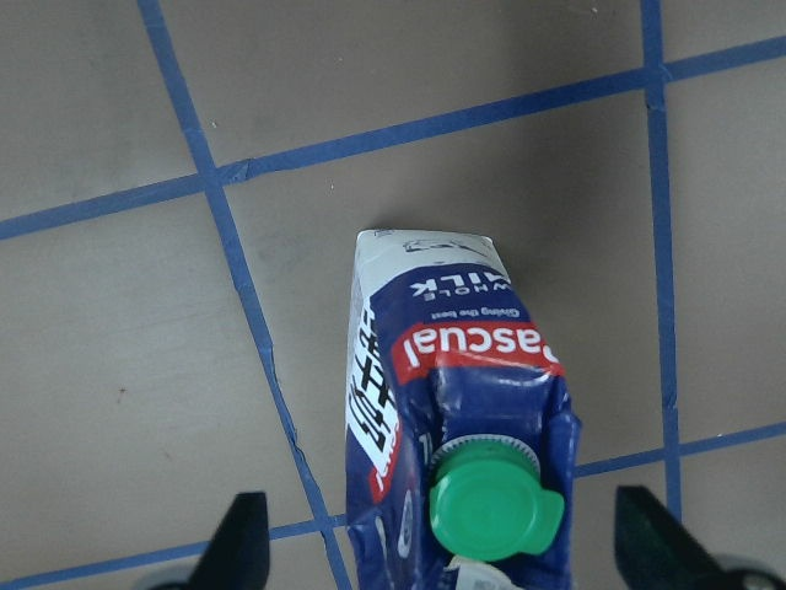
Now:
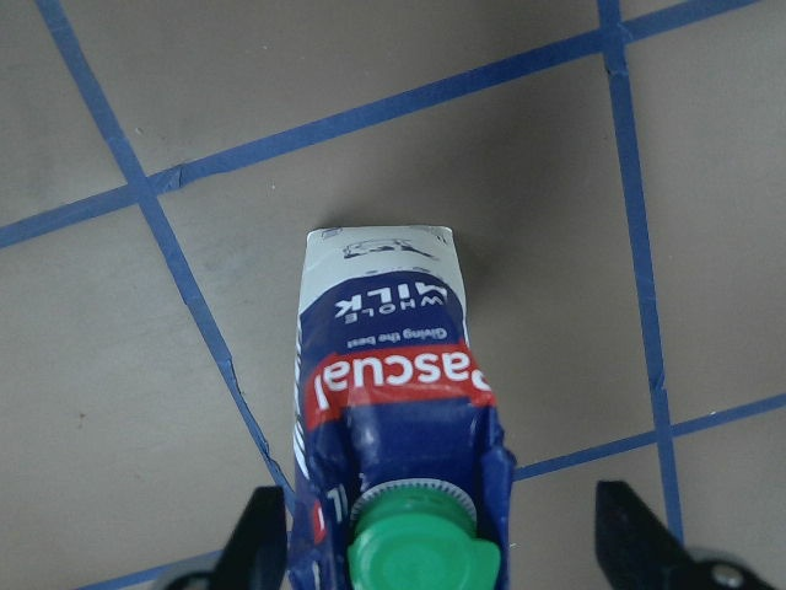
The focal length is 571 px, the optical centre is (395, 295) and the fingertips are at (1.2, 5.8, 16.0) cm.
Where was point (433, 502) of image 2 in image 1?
[507, 454]
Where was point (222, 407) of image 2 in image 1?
[258, 393]
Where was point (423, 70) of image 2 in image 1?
[480, 91]
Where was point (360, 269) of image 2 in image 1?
[427, 260]
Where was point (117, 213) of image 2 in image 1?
[184, 199]
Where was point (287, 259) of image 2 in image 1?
[336, 256]
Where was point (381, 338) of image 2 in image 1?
[461, 313]
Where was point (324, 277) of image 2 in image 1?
[390, 266]
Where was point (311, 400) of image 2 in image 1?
[401, 359]
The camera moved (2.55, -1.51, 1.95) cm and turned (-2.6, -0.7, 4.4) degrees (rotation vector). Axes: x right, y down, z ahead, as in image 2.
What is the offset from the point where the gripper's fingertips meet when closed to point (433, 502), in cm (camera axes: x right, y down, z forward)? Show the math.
Match in image 1: (507, 454)
Lens distortion: small
Corrected for the turn = (507, 454) rotated by (2.6, 0.7, -4.4) degrees = (524, 418)
Shift in x = 524 - 433 = 91 px
Pixels from centre = 524 - 395 = 129 px
Depth = (focal length × move right - pixels from centre × move ahead) / shift = (571 × 2.55 - 129 × 1.95) / 91 = (1456.05 - 251.55) / 91 = 1204.5 / 91 = 13.2 cm
Right of the camera = (x - centre x) × depth / focal length = (433 - 395) × 13.2 / 571 = 0.9 cm
Down from the camera = (y - centre y) × depth / focal length = (502 - 295) × 13.2 / 571 = 4.8 cm
From the fingertips = (right, down, depth) - fingertips = (0.9, 4.8, 13.2) - (1.2, 5.8, 16.0) = (-0.3, -1.0, -2.8) cm
Would closing now pinch that exact spot? maybe
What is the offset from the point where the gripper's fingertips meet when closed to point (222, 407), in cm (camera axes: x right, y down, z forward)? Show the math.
Match in image 1: (258, 393)
Lens distortion: small
Corrected for the turn = (258, 393) rotated by (2.6, 0.7, -4.4) degrees = (273, 376)
Shift in x = 273 - 222 = 51 px
Pixels from centre = 273 - 395 = -122 px
Depth = (focal length × move right - pixels from centre × move ahead) / shift = (571 × 2.55 - (-122) × 1.95) / 51 = (1456.05 - (-237.9)) / 51 = 1693.95 / 51 = 33.2 cm
Right of the camera = (x - centre x) × depth / focal length = (222 - 395) × 33.2 / 571 = -10.1 cm
Down from the camera = (y - centre y) × depth / focal length = (407 - 295) × 33.2 / 571 = 6.5 cm
From the fingertips = (right, down, depth) - fingertips = (-10.1, 6.5, 33.2) - (1.2, 5.8, 16.0) = (-11.3, 0.7, 17.2) cm
Would closing now pinch that exact spot? no
